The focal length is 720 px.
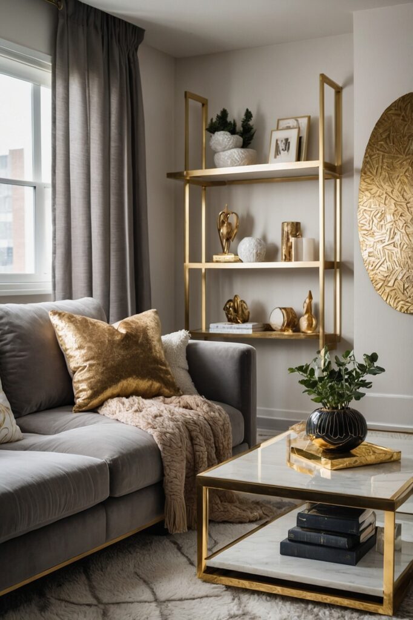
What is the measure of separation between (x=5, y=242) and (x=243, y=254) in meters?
1.56

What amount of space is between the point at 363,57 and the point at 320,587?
3.20 metres

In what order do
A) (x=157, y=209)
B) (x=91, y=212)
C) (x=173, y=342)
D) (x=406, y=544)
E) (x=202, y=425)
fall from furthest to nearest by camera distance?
(x=157, y=209) → (x=91, y=212) → (x=173, y=342) → (x=202, y=425) → (x=406, y=544)

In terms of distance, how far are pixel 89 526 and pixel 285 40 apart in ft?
11.5

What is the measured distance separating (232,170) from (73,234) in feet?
3.81

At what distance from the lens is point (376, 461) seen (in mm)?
2219

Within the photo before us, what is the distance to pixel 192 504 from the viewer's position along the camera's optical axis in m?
2.76

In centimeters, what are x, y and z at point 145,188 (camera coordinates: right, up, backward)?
(-38, 76, -449)

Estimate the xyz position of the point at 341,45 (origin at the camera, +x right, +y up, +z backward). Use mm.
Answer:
(852, 1671, -4547)

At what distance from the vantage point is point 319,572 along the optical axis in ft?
6.88

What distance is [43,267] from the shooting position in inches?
157

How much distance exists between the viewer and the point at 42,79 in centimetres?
393

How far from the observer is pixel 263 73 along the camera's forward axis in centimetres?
479

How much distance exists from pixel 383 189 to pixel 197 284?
1495 mm

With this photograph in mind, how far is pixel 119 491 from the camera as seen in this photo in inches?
93.6

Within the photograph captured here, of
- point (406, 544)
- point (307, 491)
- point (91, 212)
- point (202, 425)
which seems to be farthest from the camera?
point (91, 212)

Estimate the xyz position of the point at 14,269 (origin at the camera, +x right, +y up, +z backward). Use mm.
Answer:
(-1026, 215, -3838)

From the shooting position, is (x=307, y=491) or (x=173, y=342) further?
(x=173, y=342)

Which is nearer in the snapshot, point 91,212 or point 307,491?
point 307,491

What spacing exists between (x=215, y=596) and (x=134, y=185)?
286cm

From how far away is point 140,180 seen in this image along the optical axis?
4.45 m

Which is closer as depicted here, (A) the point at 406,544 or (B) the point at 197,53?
(A) the point at 406,544

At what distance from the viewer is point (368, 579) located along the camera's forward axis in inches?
80.4
